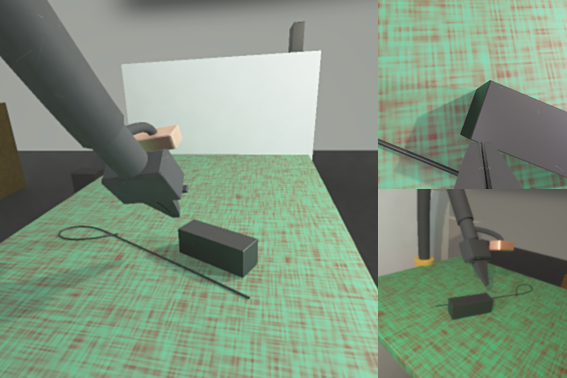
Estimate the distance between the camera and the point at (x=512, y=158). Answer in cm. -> Around 17.3 cm.
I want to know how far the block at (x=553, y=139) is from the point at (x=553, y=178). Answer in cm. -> I'd say 6.2 cm.
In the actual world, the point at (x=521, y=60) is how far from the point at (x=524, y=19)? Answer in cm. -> Looks like 4.6 cm.
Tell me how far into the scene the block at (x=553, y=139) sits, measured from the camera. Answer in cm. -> 13.6 cm from the camera.
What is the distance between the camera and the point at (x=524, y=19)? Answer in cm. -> 19.4 cm or so.
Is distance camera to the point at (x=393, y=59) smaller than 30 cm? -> Yep
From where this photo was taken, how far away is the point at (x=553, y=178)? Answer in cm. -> The camera is 17.9 cm from the point at (x=553, y=178).
